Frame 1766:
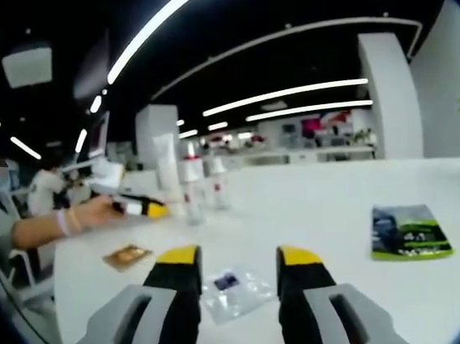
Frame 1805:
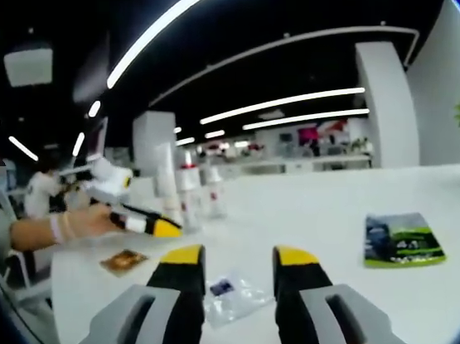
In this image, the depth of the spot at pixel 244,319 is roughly 108 mm.
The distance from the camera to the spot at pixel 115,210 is 250 mm.
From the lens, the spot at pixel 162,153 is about 378 mm away.
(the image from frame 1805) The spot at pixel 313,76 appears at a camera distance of 3327 mm.
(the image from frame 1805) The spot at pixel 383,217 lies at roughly 217 mm from the camera.
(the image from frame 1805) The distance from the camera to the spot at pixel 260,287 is 149 mm.
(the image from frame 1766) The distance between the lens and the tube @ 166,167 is 375 mm.
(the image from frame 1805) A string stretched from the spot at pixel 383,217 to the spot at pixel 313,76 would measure 4203 mm.
